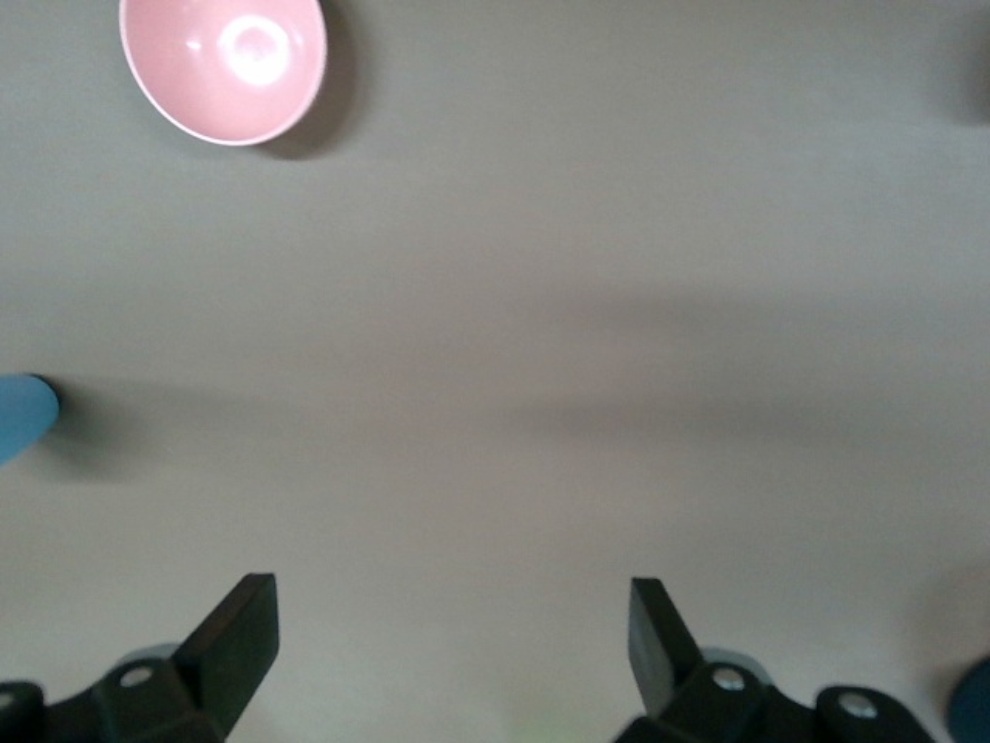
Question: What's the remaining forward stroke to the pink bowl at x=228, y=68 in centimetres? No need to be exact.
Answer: 31

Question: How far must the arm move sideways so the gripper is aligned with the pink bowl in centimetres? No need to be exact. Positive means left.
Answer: 19

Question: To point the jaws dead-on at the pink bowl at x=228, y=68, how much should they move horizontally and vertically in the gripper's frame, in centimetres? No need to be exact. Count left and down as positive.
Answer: [19, -25]

